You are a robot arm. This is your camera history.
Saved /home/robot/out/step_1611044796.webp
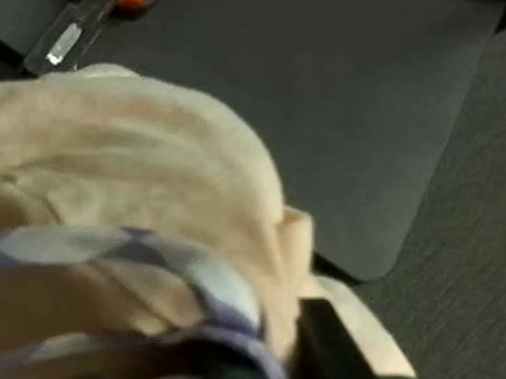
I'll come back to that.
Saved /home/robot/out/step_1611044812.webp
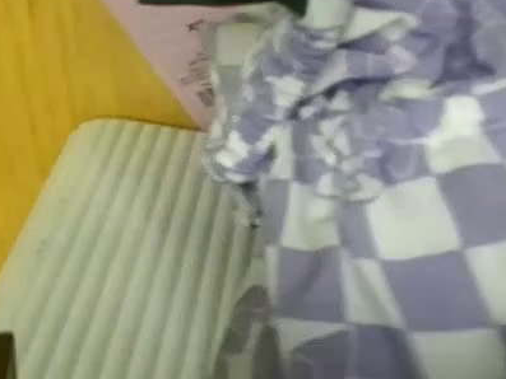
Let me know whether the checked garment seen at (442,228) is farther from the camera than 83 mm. yes
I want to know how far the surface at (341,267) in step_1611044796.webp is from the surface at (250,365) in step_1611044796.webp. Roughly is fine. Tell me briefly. Just about 289 mm.
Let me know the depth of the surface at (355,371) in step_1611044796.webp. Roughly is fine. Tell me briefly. Depth: 143 mm.
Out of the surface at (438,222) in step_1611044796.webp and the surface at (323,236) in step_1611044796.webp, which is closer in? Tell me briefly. The surface at (323,236) in step_1611044796.webp is nearer the lens.
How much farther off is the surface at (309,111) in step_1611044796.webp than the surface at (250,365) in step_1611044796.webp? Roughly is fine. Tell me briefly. By about 299 mm.
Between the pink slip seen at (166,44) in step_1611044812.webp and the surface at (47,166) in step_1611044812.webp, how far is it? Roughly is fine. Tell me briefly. I'd say 71 mm.
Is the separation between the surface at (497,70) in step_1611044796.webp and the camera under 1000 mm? no
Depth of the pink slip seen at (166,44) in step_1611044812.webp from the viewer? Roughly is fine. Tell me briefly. Around 316 mm.
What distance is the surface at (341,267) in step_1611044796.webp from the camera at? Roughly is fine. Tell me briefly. It's roughly 430 mm from the lens.
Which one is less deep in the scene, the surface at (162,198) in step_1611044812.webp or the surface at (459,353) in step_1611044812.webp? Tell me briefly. It's the surface at (459,353) in step_1611044812.webp.
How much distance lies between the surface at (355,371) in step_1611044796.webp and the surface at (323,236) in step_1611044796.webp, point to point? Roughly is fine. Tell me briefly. Roughly 287 mm.
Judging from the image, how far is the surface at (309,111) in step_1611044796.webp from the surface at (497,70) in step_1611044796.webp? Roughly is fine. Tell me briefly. roughly 1219 mm
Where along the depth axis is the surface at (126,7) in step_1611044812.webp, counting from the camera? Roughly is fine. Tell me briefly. 310 mm from the camera.
